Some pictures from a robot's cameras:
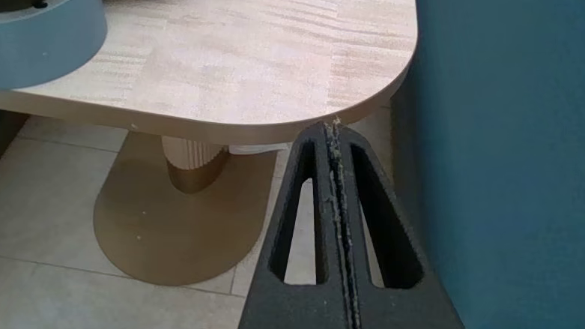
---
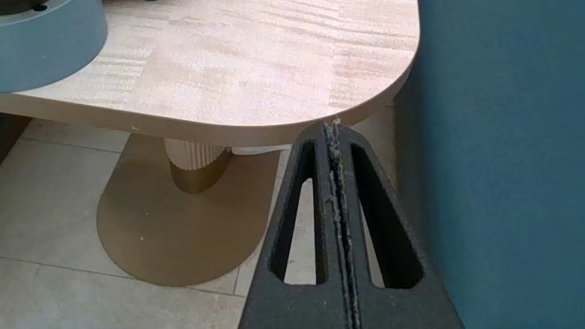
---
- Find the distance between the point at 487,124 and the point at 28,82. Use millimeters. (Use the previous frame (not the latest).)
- roughly 680 mm
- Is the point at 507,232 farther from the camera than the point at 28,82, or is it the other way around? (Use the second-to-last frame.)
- the point at 507,232
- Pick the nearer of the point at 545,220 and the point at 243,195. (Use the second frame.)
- the point at 545,220
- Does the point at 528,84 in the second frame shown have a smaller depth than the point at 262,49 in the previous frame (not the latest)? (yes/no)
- no
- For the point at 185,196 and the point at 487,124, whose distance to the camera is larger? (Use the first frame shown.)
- the point at 185,196
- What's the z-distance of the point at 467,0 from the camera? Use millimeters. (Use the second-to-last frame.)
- roughly 1023 mm
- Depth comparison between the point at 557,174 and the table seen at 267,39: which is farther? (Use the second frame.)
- the point at 557,174
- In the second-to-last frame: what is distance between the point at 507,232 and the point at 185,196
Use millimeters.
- roughly 718 mm
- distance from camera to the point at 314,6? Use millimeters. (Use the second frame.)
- roughly 409 mm
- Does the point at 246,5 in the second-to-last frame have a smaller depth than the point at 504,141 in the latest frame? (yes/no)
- yes
